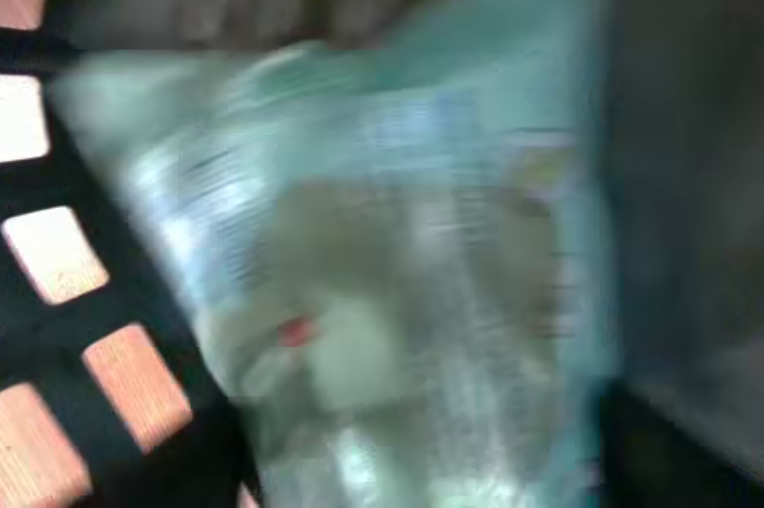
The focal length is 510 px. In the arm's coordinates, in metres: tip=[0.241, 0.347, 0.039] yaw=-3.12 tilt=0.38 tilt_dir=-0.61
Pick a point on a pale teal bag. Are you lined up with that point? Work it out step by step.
Pale teal bag: at (394, 260)
Where the gripper would land: (423, 408)
Offset right in the image ≈ -0.008 m
Offset up in the image ≈ 0.026 m
Image right, in the arm's axes = (cos(yaw), sin(yaw)) = (cos(-3.12), sin(-3.12)) = (-1.000, -0.022)
Image up, in the arm's axes = (-sin(yaw), cos(yaw)) = (0.022, -1.000)
Move = offset right · image right + offset up · image up = -0.008 · (-1.000, -0.022) + 0.026 · (0.022, -1.000) = (0.009, -0.026) m
Target = tip + move = (0.241, 0.347) + (0.009, -0.026) = (0.250, 0.321) m
Length of the move = √(0.009² + (-0.026)²) = 0.028 m
Lined up (within 0.02 m)? 0.028 ≥ 0.02, so no
